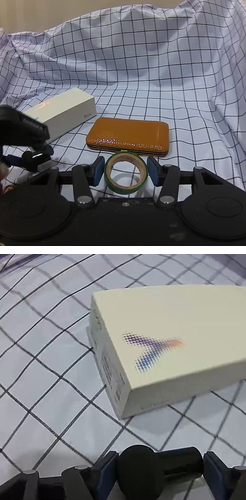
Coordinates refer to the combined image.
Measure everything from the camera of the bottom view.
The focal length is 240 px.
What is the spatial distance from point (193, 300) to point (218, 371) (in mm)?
69

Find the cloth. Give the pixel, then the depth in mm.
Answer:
[1,353], 212 mm

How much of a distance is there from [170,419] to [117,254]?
0.237 meters

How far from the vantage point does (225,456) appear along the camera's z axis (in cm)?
18.1

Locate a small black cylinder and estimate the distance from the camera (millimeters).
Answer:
[157, 472], 126 millimeters

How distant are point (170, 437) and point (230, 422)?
0.061 m

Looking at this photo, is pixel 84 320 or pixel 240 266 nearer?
pixel 84 320

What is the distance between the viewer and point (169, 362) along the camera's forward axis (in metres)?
0.158

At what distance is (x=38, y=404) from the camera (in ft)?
0.615

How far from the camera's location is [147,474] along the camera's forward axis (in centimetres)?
12.6

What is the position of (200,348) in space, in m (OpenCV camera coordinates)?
(0.057, -0.022, 0.169)

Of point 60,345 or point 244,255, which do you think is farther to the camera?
point 244,255

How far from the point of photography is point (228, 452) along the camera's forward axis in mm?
183

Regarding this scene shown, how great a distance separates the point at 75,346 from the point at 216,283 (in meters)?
0.225

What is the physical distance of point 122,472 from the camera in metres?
0.130

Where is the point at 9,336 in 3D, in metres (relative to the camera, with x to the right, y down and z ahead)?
(-0.116, -0.042, 0.220)

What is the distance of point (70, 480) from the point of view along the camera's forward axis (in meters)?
0.091

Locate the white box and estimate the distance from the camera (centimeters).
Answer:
(186, 353), 16.4 centimeters

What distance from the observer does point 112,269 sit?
0.945ft

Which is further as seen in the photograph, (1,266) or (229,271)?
(229,271)
